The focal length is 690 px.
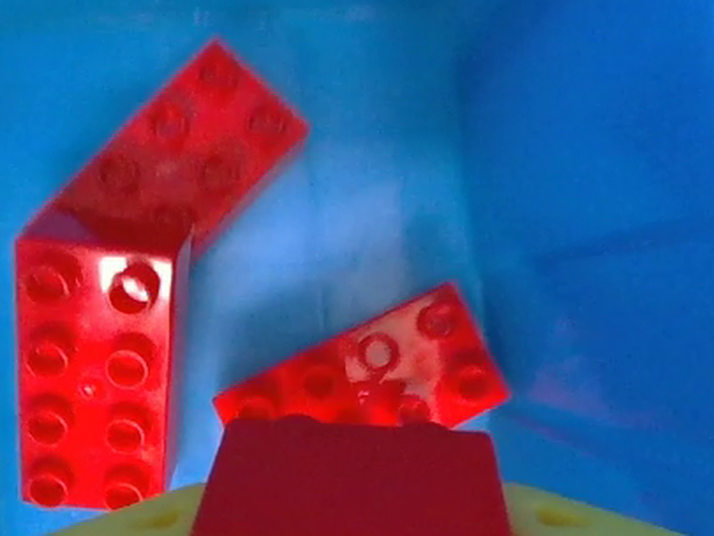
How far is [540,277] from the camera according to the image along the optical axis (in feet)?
0.484

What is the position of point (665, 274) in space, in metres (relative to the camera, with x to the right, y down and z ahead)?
(0.046, 0.001, 0.103)

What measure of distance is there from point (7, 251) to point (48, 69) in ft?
0.157

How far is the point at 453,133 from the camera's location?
18.8 centimetres

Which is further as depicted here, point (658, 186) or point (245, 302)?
point (245, 302)

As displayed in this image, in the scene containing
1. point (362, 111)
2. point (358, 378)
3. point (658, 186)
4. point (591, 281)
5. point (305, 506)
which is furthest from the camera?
point (362, 111)

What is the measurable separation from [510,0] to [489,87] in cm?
2.3

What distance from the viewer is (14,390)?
16.9 cm

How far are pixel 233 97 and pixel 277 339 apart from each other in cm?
6.2

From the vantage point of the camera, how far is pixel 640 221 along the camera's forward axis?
108 millimetres

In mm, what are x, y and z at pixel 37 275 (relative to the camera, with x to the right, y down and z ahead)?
(-64, 2, 137)

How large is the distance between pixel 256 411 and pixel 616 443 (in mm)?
79

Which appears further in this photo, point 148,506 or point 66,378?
point 66,378

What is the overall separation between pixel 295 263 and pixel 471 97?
0.205 feet

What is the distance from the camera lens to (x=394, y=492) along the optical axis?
0.074 metres

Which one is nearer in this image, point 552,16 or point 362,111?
point 552,16

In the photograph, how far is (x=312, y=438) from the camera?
0.269 feet

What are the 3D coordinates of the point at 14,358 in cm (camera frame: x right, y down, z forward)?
(-8.5, 2.3, 16.9)

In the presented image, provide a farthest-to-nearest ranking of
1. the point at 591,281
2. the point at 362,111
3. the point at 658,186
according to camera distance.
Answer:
the point at 362,111 → the point at 591,281 → the point at 658,186

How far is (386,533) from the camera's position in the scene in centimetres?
6.9

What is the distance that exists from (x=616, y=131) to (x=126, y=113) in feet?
0.403

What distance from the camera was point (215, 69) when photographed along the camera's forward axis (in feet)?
0.535

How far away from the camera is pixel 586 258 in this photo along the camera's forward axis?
0.126 meters
